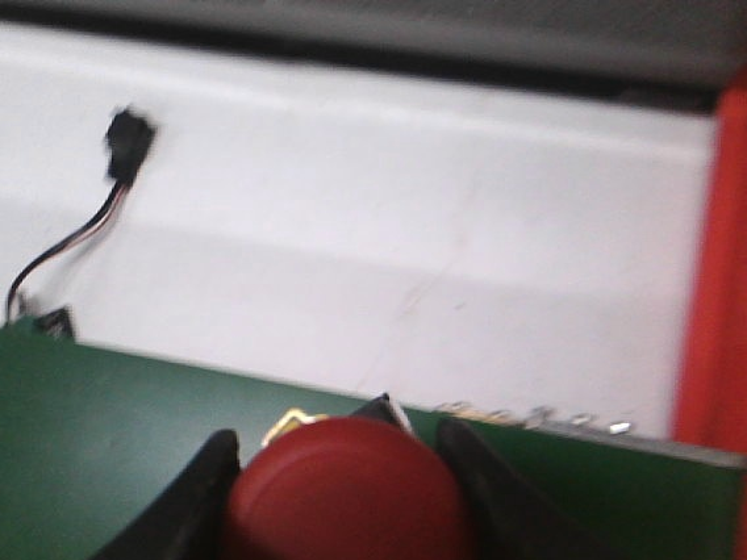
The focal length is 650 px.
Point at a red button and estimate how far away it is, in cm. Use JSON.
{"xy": [347, 522], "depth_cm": 8.4}
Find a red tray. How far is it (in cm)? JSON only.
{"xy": [721, 303], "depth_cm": 29.7}
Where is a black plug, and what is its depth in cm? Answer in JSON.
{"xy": [115, 159], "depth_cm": 35.5}
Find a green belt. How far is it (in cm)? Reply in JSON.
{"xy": [34, 434], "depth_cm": 25.8}
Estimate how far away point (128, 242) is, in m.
0.349
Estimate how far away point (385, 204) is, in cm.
33.6
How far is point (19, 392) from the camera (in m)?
0.263
